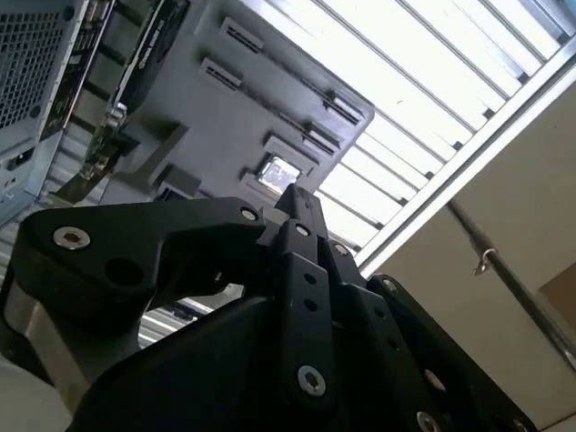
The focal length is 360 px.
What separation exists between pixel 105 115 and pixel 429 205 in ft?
1.086

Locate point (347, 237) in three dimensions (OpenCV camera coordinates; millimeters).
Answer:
(71, 26, 430)

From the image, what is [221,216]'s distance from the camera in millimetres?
102

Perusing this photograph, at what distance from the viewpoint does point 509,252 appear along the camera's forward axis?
4.654 feet

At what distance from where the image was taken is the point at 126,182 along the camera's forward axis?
23.5 cm

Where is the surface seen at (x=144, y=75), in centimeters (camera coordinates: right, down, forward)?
(-10.5, -10.3, 26.2)

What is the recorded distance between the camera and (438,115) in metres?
0.353

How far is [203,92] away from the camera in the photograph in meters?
0.333

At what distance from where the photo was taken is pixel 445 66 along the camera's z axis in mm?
329

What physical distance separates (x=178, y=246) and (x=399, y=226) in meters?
0.368

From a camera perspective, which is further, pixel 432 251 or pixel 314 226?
pixel 432 251

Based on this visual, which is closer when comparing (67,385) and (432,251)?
(67,385)

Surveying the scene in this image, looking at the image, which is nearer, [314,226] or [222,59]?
[314,226]

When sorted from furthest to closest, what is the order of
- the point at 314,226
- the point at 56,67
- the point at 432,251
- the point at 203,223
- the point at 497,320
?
the point at 497,320 → the point at 432,251 → the point at 56,67 → the point at 314,226 → the point at 203,223

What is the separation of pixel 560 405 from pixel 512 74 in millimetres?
2518

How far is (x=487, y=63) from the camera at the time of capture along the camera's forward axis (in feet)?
1.072

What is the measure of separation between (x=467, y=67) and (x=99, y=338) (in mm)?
367

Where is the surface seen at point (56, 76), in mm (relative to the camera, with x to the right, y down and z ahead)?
(-181, -109, 277)

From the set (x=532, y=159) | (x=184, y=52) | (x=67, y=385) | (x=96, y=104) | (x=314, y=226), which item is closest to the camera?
(x=67, y=385)

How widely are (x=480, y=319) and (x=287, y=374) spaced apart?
6.305 ft

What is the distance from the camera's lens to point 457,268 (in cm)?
152.0

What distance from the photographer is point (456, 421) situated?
0.258ft

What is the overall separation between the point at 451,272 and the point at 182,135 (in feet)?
4.821
